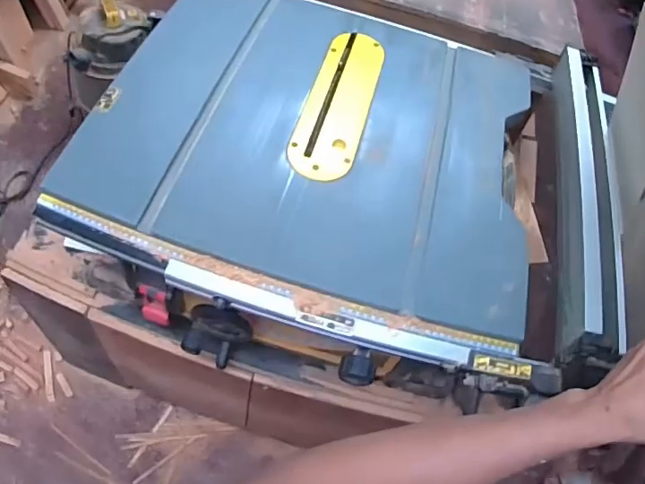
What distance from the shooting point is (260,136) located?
785 millimetres

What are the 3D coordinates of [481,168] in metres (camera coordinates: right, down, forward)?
(0.244, -0.109, 0.821)

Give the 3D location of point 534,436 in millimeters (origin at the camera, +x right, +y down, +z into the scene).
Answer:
(153, 151, 373)

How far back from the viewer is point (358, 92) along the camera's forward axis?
0.859 metres

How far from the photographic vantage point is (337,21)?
947mm

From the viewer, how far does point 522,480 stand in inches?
54.30

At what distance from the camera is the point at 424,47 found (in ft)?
3.111

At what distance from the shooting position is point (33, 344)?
1.423 metres

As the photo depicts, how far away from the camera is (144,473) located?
4.318 ft

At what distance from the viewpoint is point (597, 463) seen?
139.3 cm

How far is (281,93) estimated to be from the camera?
2.722 ft

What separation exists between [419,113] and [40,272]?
745 mm

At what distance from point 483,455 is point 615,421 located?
0.335 feet

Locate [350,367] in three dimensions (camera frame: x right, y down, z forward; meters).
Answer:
(0.034, 0.161, 0.690)
